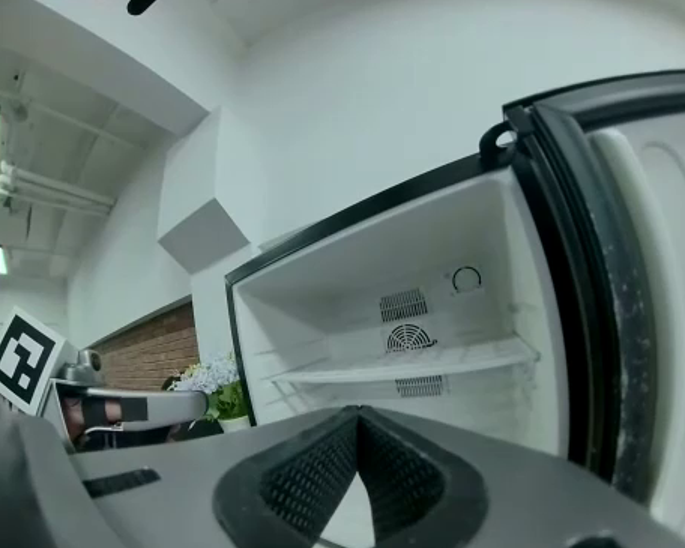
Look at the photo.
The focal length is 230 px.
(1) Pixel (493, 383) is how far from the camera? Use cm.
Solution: About 29.0 cm.
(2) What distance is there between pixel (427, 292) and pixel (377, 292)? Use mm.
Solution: About 92 mm.
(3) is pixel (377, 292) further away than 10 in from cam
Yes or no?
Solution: Yes.
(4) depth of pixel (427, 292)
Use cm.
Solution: About 36.4 cm.
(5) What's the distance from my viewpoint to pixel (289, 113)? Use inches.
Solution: About 35.4 in.
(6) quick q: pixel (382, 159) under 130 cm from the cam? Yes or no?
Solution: Yes.
